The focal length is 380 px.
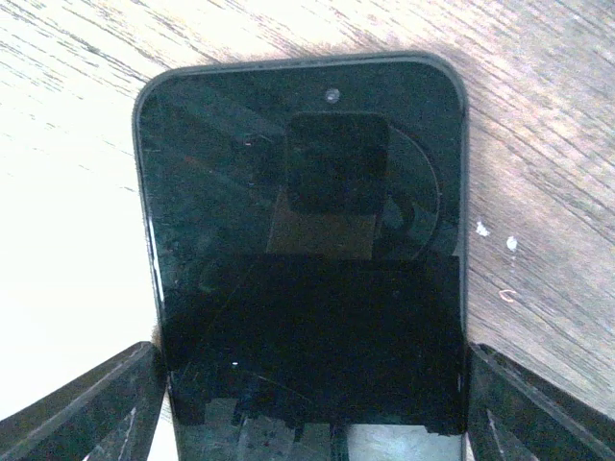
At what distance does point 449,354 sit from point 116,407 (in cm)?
7.4

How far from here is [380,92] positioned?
3.18 inches

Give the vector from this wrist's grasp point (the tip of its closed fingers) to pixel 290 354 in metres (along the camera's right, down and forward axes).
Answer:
(-0.005, -0.004, -0.004)

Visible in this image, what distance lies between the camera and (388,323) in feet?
0.293

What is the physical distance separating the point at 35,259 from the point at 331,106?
3.21 inches

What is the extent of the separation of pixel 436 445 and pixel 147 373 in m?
0.074

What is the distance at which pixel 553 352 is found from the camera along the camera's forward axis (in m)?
0.096

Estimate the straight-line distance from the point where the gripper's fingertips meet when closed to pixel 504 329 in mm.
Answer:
50

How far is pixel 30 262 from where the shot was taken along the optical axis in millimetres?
93

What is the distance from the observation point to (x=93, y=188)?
0.295ft

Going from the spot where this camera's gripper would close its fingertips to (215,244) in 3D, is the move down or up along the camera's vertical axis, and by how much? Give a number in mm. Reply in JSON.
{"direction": "up", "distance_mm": 31}

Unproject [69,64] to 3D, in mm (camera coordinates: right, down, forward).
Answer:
(-54, -38, 86)

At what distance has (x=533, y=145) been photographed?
0.088 meters

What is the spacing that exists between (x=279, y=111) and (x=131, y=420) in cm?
7.4

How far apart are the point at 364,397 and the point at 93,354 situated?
70mm

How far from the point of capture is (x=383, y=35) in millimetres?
85

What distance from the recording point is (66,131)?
88mm

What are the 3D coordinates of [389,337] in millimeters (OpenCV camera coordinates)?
(20, 26, 90)

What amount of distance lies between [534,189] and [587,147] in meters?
0.015

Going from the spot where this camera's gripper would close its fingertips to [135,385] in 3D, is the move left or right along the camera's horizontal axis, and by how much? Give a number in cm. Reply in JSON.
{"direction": "left", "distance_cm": 3.8}

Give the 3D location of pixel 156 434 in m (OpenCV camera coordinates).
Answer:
(-0.040, 0.055, 0.100)

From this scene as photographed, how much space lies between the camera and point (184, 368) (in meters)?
0.094
